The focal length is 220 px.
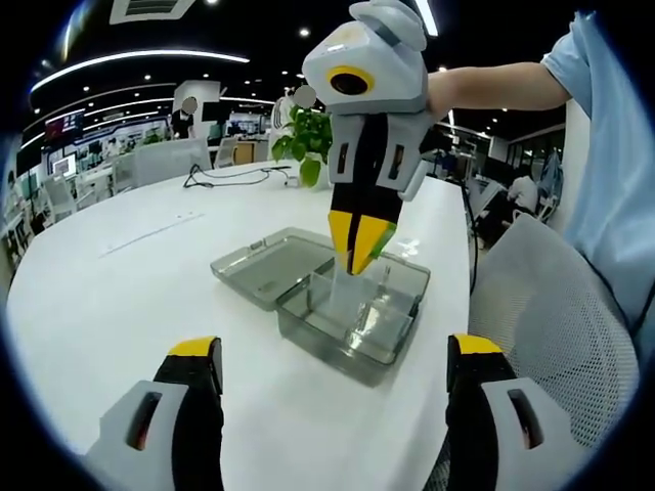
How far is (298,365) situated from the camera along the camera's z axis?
175mm

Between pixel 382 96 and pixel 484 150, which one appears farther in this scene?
pixel 484 150

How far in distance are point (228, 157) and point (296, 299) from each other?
3.041 m

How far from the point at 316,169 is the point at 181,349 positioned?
0.653 metres

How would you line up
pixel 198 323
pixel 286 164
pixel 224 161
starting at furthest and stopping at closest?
pixel 224 161, pixel 286 164, pixel 198 323

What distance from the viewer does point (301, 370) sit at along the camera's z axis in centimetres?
17.0

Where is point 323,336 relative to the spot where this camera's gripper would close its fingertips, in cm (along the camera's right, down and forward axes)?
(-1.1, 1.5, 4.5)

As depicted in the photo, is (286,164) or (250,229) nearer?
(250,229)

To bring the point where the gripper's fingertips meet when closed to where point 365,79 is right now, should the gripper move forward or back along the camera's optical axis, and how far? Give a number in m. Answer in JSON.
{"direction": "back", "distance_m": 0.019}

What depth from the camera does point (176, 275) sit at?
0.251m

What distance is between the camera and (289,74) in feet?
12.944

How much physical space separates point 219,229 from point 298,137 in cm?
40.7

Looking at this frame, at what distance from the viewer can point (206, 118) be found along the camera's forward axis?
106.61 inches

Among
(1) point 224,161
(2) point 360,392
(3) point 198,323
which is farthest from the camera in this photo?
(1) point 224,161

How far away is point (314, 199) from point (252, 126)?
5037 millimetres

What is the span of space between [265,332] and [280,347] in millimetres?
24

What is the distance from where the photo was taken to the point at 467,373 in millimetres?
63

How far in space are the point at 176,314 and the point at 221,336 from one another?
0.227 feet

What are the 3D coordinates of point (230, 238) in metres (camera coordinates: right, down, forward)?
(-0.187, -0.009, 0.364)

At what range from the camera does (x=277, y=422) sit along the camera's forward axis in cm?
12.1

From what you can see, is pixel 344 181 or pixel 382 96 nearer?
pixel 382 96

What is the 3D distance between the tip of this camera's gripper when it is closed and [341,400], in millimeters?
80

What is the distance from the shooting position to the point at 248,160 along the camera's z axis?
3.937 meters

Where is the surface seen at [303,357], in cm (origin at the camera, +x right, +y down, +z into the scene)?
(-2.8, 10.8, 18.4)

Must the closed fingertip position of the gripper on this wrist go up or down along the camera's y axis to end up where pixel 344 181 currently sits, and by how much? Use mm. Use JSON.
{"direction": "up", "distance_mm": 106}

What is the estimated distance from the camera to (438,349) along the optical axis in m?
0.201

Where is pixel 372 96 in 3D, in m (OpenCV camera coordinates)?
(0.025, -0.095, 0.114)
